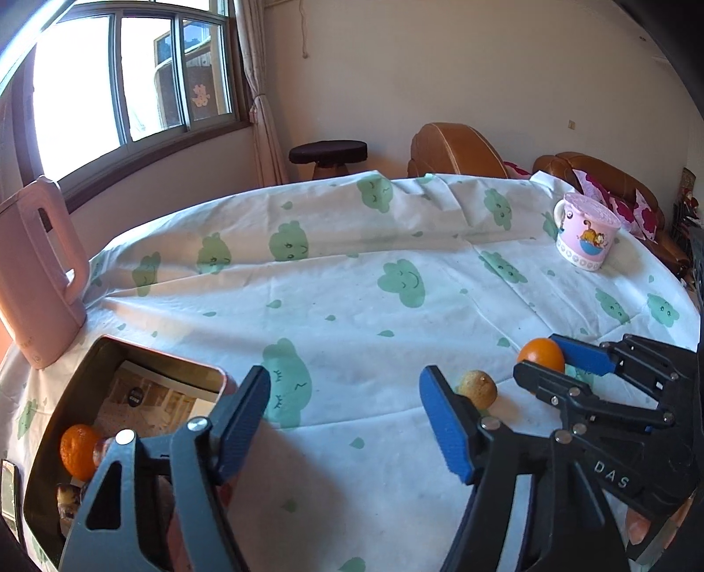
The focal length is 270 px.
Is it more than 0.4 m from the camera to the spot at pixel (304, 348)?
no
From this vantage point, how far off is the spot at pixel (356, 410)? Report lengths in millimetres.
161 mm from the camera.
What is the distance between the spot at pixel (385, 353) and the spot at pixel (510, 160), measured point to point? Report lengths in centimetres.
260.1 cm
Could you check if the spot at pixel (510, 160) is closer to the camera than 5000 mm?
yes
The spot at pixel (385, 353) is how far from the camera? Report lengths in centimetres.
It's roughly 19.4 cm from the lens.
